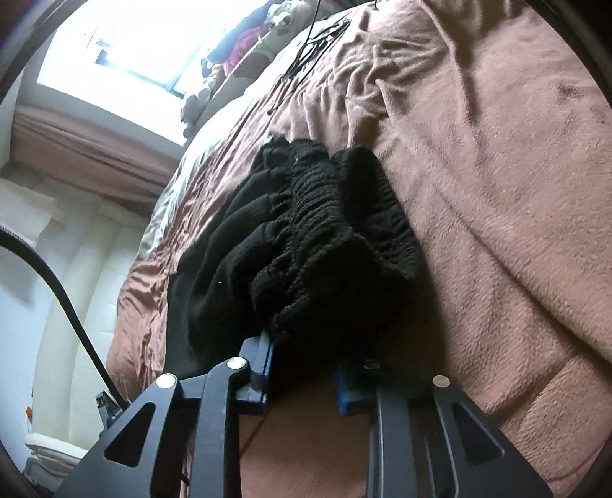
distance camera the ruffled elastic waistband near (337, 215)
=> 3.8 inches.
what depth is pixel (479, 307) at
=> 3.1 inches.
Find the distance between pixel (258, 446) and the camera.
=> 5.4 inches.
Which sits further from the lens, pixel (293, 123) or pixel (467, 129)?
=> Pixel (293, 123).
